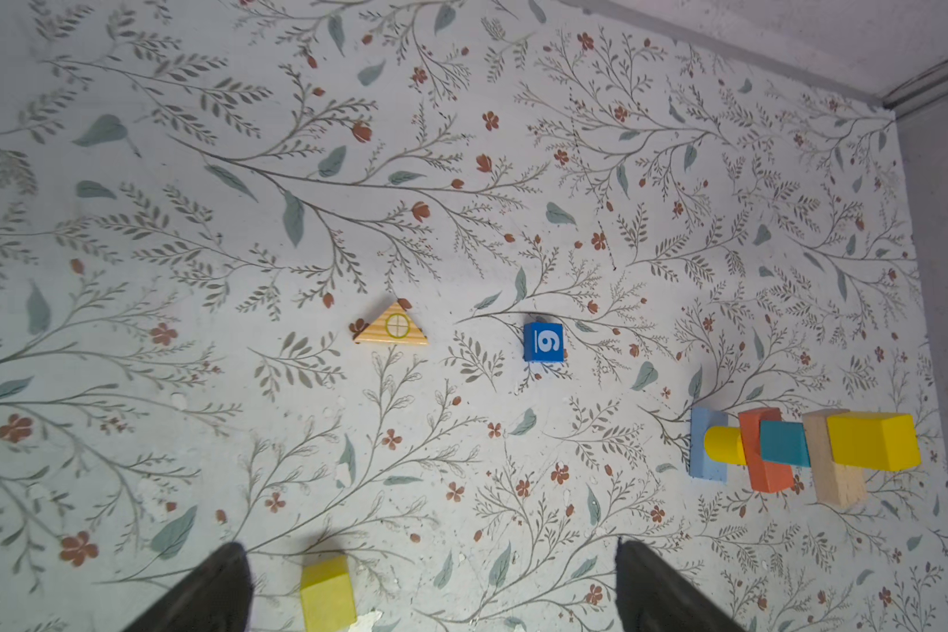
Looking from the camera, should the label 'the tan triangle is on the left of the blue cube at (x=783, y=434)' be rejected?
no
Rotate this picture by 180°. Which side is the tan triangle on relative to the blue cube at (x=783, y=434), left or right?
right
